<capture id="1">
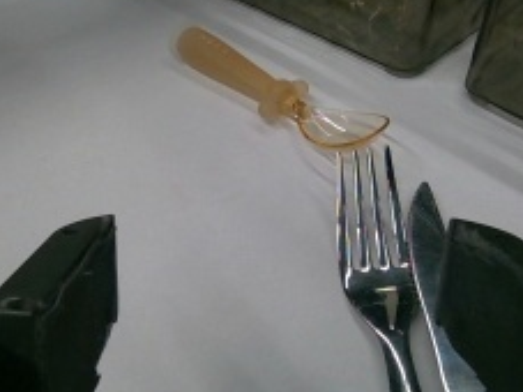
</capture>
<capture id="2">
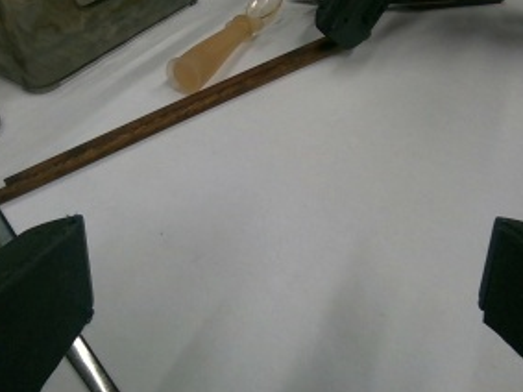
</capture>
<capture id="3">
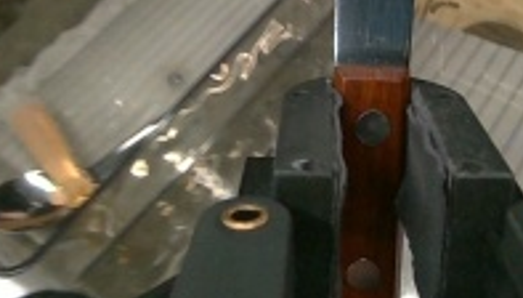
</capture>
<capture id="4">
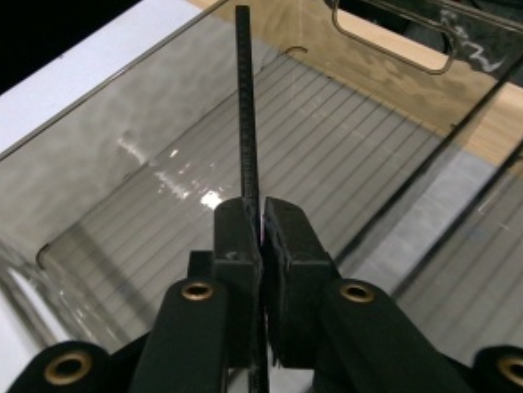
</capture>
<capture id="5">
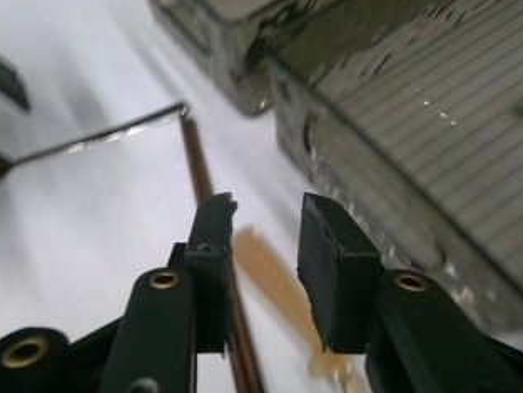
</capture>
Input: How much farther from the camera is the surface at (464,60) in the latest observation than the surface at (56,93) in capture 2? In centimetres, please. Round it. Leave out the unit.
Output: 5
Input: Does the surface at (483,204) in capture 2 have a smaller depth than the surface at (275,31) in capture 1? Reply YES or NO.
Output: YES
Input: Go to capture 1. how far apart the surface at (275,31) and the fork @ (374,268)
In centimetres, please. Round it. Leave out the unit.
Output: 16
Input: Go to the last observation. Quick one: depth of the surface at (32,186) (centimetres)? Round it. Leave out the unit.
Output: 24
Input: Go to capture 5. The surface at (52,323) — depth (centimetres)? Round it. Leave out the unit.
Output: 19
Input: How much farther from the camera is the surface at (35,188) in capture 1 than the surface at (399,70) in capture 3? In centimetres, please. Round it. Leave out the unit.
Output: 12
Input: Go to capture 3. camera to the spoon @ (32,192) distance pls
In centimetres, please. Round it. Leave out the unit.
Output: 30
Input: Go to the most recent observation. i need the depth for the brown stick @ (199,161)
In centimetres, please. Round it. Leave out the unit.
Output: 23
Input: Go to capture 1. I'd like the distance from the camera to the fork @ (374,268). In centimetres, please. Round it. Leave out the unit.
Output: 17
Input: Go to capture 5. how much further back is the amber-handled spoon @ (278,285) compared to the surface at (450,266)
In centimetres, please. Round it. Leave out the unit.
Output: 4
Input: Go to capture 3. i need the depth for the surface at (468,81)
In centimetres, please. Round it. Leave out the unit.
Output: 30
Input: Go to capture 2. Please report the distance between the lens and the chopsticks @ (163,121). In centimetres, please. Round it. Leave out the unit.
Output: 20
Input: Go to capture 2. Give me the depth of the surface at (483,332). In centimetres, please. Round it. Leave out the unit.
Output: 15
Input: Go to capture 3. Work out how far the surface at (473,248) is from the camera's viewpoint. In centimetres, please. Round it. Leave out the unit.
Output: 7
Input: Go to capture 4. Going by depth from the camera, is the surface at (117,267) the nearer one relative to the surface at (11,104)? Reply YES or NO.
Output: YES
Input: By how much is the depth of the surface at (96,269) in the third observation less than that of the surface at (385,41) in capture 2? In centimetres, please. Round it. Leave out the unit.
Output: 9
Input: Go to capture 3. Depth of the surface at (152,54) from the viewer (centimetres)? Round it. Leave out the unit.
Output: 36
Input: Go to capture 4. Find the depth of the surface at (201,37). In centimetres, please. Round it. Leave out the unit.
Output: 24
